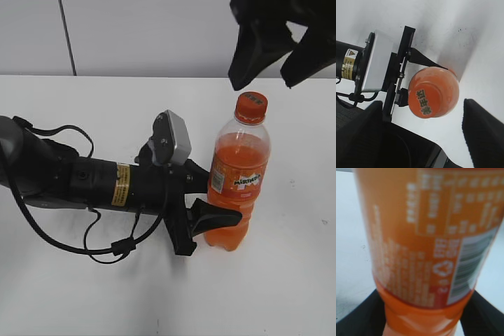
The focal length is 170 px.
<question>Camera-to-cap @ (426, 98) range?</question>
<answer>Around 0.146 m.</answer>
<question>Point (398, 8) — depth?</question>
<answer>Estimated at 0.393 m.</answer>
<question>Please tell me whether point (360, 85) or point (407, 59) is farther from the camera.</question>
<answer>The more distant is point (407, 59).</answer>
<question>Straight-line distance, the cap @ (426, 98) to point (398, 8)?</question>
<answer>Roughly 0.315 m in a straight line.</answer>
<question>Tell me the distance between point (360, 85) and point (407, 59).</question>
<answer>It comes to 0.102 m.</answer>
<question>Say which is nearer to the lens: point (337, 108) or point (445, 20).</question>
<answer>Point (445, 20) is closest.</answer>
